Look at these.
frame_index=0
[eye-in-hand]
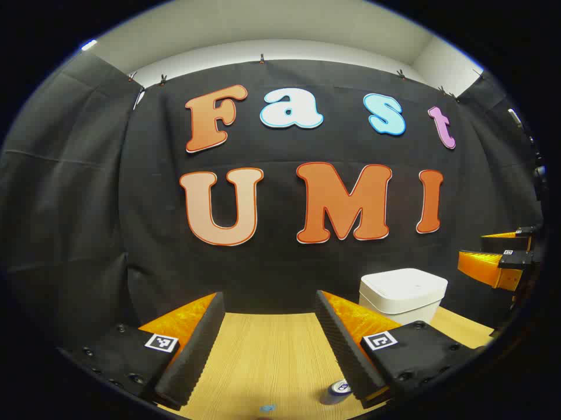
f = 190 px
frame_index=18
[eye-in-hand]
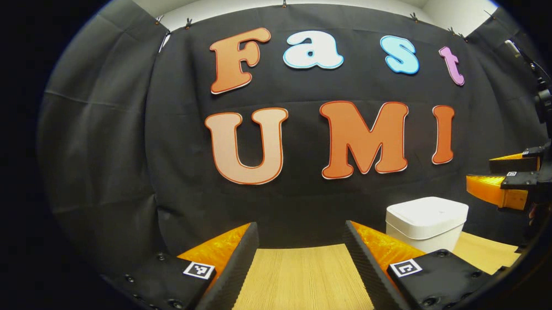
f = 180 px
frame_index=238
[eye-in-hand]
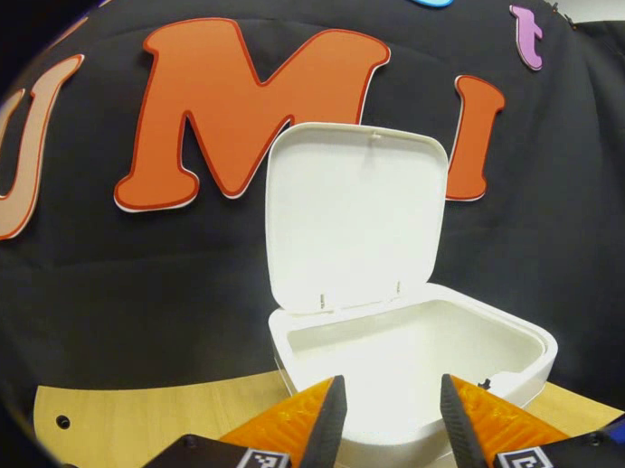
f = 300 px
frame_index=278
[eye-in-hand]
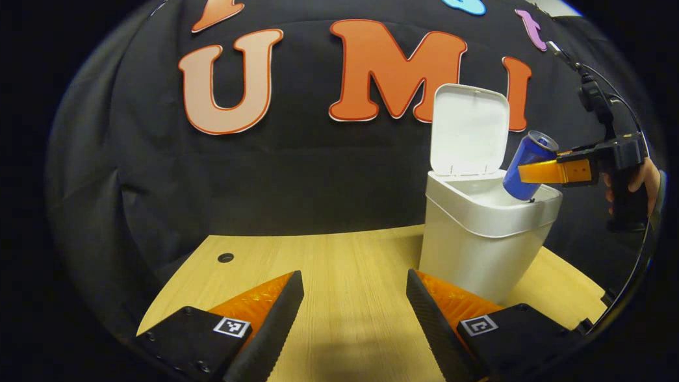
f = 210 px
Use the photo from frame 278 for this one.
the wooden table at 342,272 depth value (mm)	485
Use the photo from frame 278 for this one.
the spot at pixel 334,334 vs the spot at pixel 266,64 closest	spot at pixel 334,334
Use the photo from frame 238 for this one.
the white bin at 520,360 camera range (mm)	186
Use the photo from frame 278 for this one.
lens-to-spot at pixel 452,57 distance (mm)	383
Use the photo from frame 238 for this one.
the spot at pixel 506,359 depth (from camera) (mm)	201
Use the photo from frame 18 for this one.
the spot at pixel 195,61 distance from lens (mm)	450
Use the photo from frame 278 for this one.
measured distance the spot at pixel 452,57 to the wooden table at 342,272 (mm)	708
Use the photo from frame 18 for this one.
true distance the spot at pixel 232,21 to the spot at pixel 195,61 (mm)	193
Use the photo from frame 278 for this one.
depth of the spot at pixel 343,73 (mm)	398
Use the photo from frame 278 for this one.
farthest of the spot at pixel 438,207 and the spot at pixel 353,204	spot at pixel 353,204
